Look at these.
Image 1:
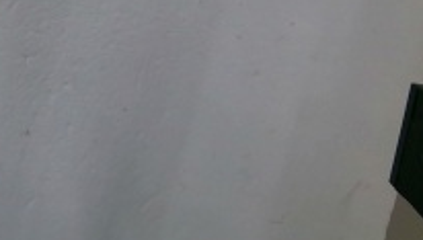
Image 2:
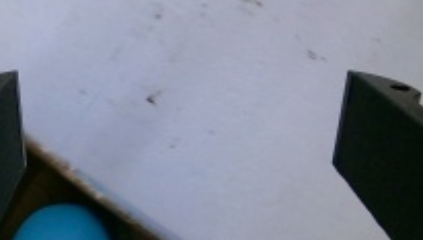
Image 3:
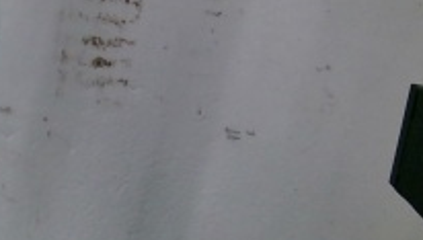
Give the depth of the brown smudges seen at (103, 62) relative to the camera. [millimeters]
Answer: 236
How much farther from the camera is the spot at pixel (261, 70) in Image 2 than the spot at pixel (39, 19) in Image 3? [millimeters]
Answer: 160
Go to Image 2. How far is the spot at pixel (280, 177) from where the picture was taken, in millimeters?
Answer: 374
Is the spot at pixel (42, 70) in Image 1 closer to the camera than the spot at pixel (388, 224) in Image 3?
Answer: yes
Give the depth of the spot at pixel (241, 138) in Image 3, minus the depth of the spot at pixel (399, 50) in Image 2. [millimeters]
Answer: -166
